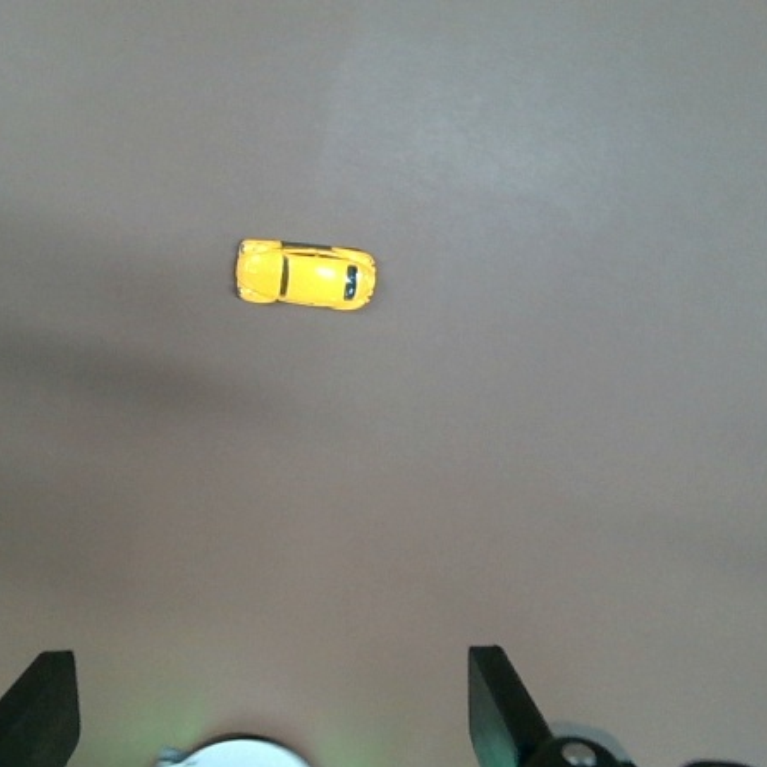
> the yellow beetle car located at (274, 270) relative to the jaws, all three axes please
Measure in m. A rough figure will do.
0.02m left, then 0.13m up, then 0.34m forward.
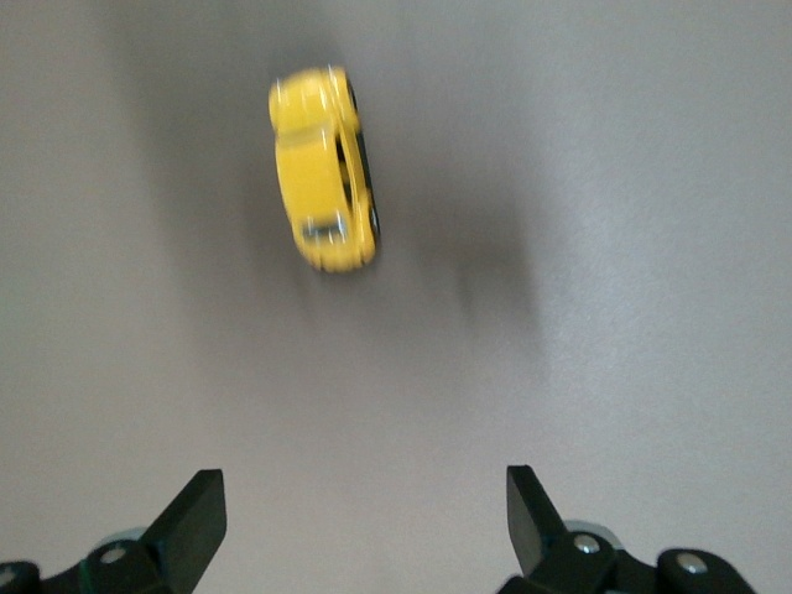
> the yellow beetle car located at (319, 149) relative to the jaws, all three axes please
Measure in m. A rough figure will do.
0.03m left, then 0.12m up, then 0.08m forward.
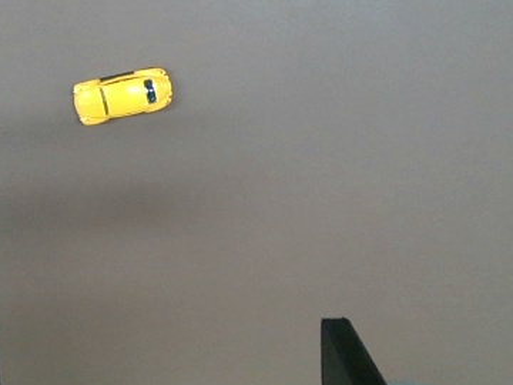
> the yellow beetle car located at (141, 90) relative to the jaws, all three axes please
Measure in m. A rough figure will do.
0.04m left, then 0.05m up, then 0.43m forward.
